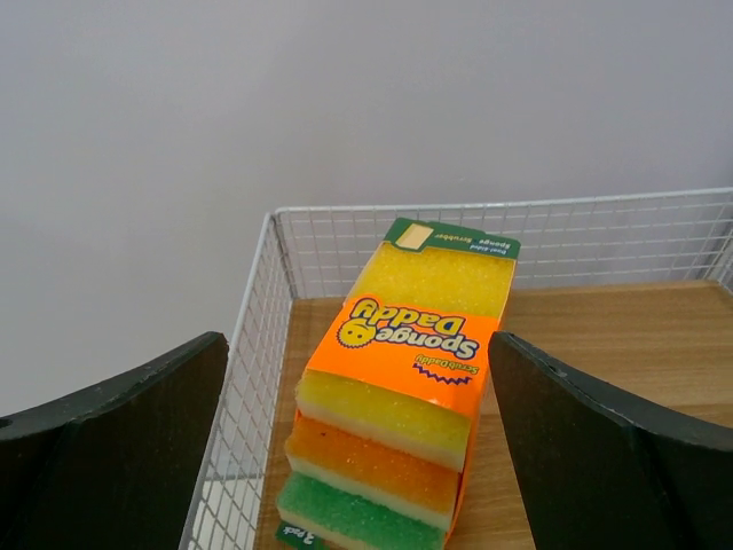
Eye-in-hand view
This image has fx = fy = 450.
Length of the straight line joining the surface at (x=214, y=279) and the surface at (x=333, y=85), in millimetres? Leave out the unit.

208

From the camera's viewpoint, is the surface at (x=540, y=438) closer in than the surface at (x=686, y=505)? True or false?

false

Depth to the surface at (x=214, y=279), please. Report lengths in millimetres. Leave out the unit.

419

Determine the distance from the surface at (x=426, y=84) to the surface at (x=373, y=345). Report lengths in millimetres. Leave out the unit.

214

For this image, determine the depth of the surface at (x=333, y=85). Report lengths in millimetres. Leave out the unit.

316

